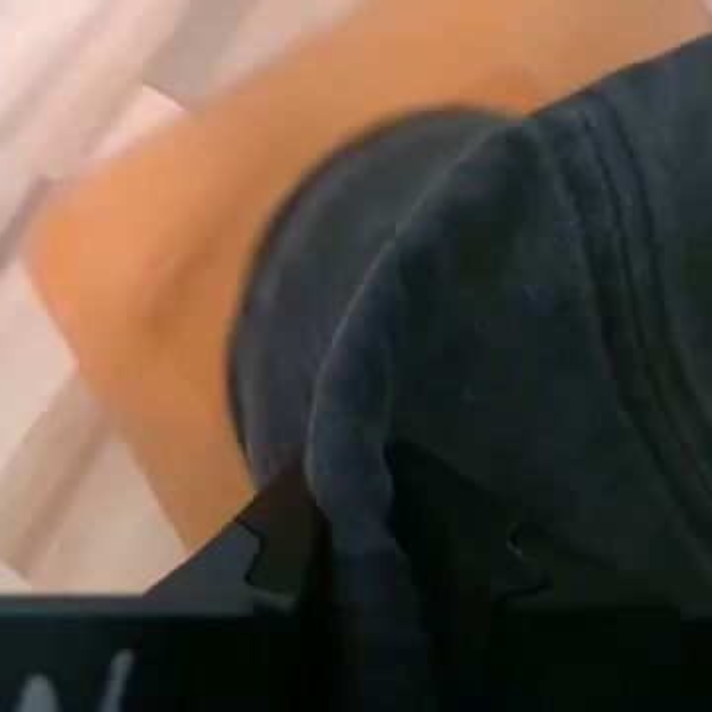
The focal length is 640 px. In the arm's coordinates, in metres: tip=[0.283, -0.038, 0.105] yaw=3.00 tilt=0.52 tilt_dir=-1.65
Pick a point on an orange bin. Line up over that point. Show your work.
Orange bin: at (163, 297)
Where the gripper would land: (348, 474)
Error right in the image ≈ -0.069 m
Error up in the image ≈ 0.066 m
Image right, in the arm's axes = (cos(yaw), sin(yaw)) = (cos(3.00), sin(3.00)) = (-0.990, 0.141)
Image up, in the arm's axes = (-sin(yaw), cos(yaw)) = (-0.141, -0.990)
Move = error right * image right + error up * image up = -0.069 * (-0.990, 0.141) + 0.066 * (-0.141, -0.990) = (0.059, -0.075) m
Target = tip + move = (0.283, -0.038) + (0.059, -0.075) = (0.342, -0.113) m
Distance to move = sqrt(0.059^2 + (-0.075)^2) = 0.095 m
Lined up before moving (within 0.02 m)? 0.095 >= 0.02, so no
